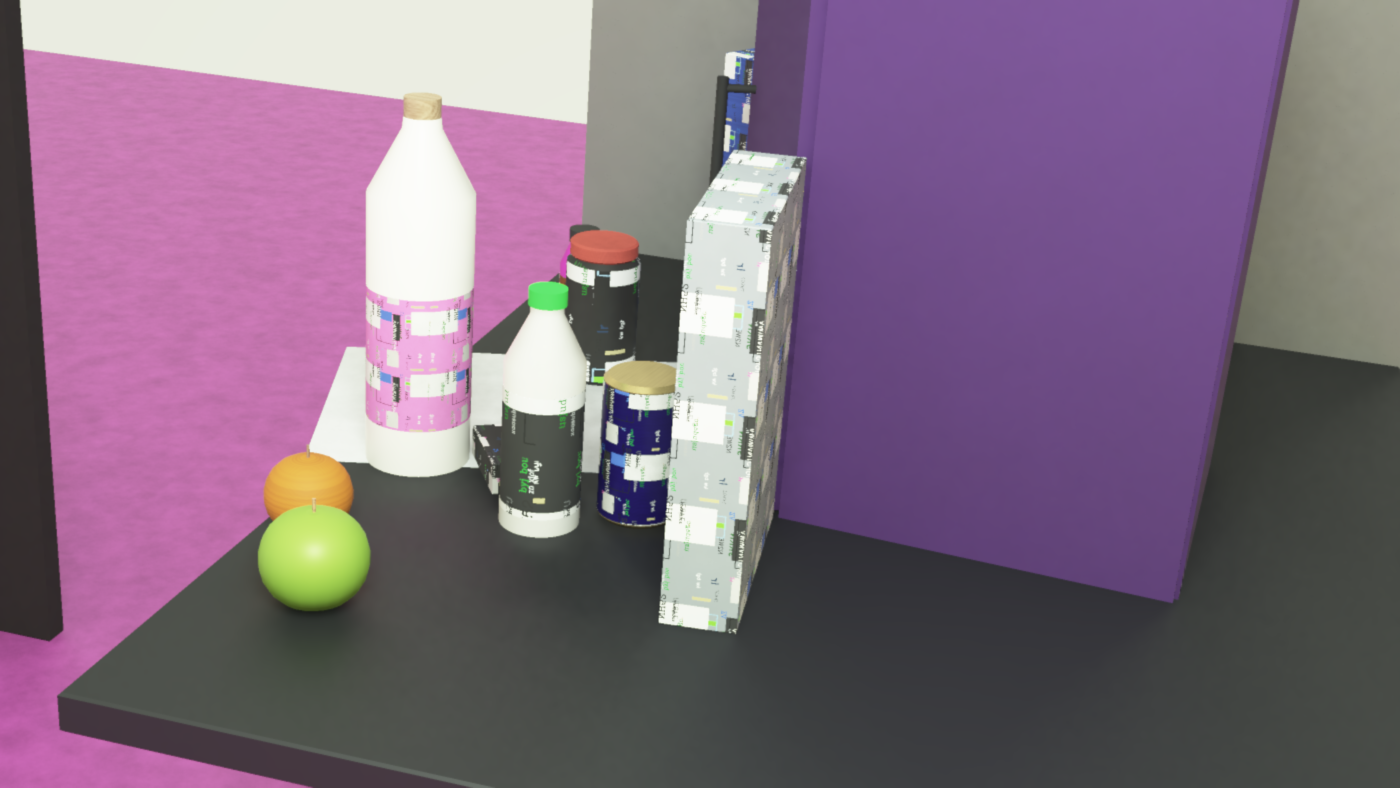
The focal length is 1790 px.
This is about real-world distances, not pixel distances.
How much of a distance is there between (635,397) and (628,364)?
0.05 metres

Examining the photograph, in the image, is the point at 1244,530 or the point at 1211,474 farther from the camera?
the point at 1211,474

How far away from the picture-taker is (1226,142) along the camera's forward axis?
1.25 metres

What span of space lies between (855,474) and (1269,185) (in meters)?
0.73

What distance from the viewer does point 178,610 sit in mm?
1259

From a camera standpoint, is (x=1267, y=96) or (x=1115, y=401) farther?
(x=1115, y=401)

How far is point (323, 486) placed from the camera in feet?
4.42

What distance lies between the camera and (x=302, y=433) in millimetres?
3650

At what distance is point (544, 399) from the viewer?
1.36m

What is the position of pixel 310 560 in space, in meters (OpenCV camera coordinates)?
(-0.268, 0.115, 1.232)

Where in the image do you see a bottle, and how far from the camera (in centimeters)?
(419,300), 143.5 centimeters

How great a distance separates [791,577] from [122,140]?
15.745 feet

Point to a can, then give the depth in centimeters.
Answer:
(636, 443), 139.9 centimeters

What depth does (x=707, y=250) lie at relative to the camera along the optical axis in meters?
1.18

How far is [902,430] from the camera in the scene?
1.41 meters

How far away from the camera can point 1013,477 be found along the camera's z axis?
1387 mm

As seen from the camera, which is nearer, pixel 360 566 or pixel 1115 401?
pixel 360 566

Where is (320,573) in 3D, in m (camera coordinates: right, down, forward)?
(-0.262, 0.124, 1.234)

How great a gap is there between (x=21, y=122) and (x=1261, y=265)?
169.7 cm
